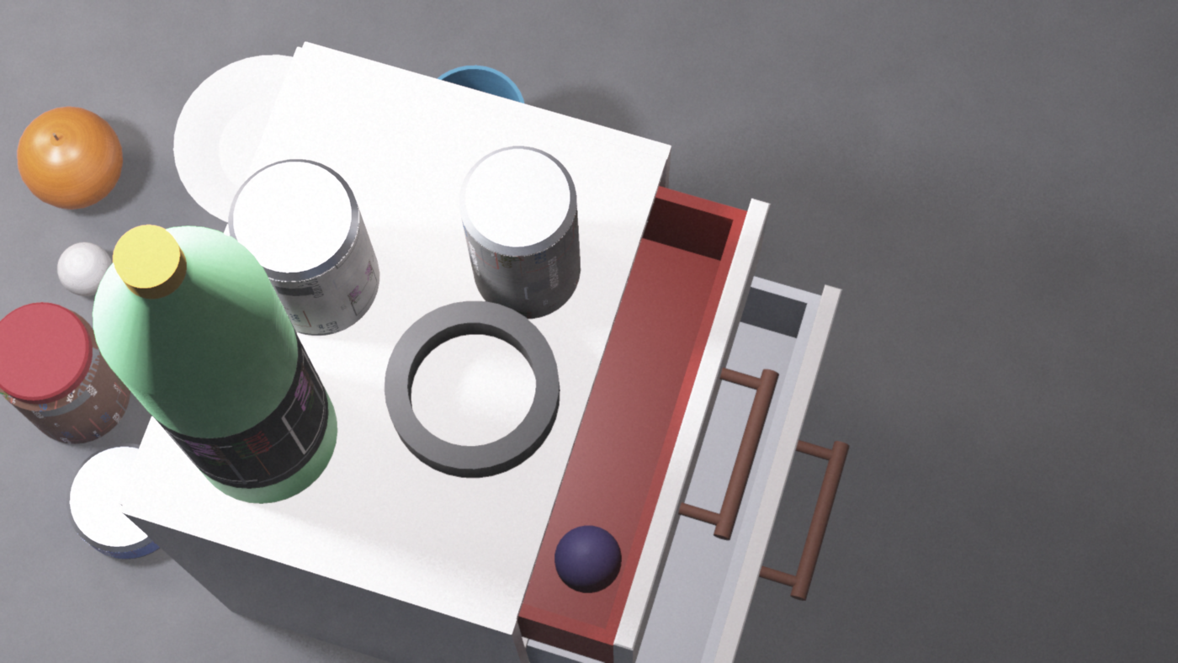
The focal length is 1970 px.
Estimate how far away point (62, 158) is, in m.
1.544
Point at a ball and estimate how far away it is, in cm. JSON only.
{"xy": [83, 268], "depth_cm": 155.1}
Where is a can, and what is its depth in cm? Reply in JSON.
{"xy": [308, 243], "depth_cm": 110.3}
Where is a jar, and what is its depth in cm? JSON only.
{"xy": [59, 373], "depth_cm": 143.9}
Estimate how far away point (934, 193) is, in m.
1.604
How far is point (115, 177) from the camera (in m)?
1.579
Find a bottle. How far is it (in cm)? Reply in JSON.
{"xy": [215, 360], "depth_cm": 94.0}
